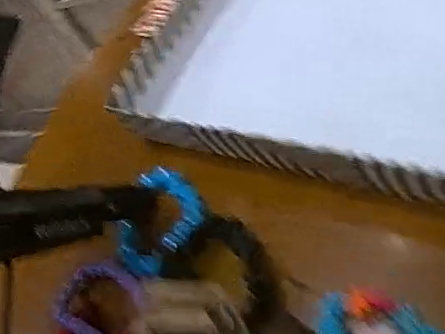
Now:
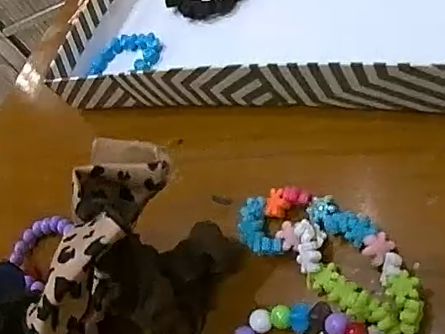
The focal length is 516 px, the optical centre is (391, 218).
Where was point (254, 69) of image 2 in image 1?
[353, 160]
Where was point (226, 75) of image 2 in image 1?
[318, 156]
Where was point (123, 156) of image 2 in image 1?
moved
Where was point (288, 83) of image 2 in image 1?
[386, 179]
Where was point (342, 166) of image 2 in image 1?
[429, 272]
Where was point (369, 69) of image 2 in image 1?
out of view
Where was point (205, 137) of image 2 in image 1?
[282, 207]
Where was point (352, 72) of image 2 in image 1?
out of view
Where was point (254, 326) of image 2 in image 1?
out of view
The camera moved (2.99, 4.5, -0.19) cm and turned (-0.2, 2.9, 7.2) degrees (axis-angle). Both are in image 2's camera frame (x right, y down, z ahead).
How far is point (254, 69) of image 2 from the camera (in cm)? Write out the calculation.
Same point in image 1: (353, 160)
Lens distortion: too large to triangulate
Depth ≈ 22.3 cm
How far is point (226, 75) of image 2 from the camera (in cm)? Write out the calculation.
Same point in image 1: (318, 156)
Lens distortion: too large to triangulate
Depth ≈ 23.2 cm
